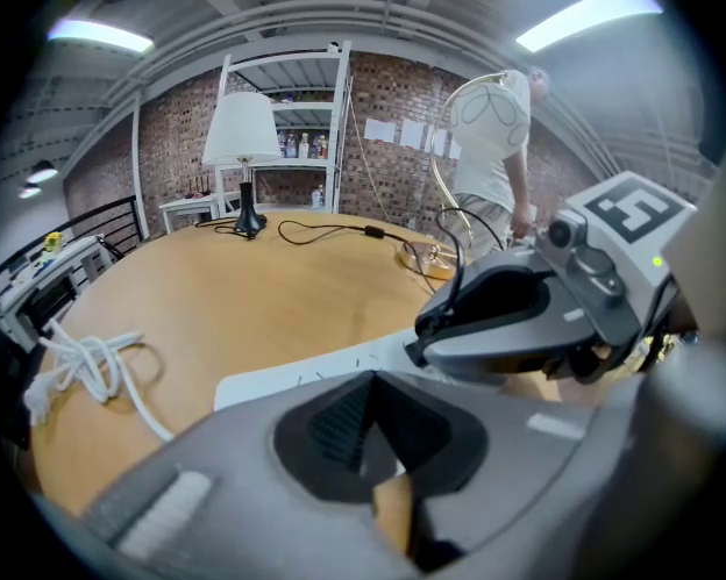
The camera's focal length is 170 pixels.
Distance of the surface at (x=412, y=194) from the lens? Tell me briefly. -> It's 1.640 m away.
Quick one: depth of the surface at (x=294, y=265)? Tell me briefly. -> About 0.282 m from the camera.
The surface at (x=377, y=272) is less than 0.1 m from camera, true? -> No.
Depth to the surface at (x=313, y=221), please. Tell me briefly. -> It's 0.564 m away.
quick check: the surface at (x=287, y=292) or the surface at (x=377, y=136) closer to cam? Tell me briefly. -> The surface at (x=287, y=292) sits closer.
is the surface at (x=270, y=156) closer than 0.27 m to the camera -> No.
